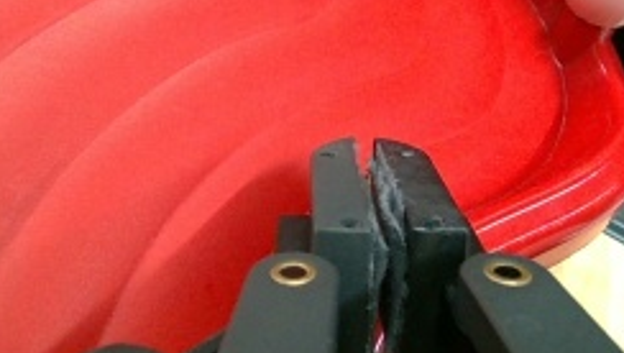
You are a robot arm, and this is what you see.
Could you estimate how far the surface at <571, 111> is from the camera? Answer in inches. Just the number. 6.5
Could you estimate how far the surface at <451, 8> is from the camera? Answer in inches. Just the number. 6.6
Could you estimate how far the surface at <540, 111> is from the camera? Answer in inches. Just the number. 6.5
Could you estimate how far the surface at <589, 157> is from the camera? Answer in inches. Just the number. 5.4
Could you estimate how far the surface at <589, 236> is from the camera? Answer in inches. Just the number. 5.5
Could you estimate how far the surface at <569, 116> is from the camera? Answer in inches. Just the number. 6.5
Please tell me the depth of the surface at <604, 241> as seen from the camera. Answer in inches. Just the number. 20.8
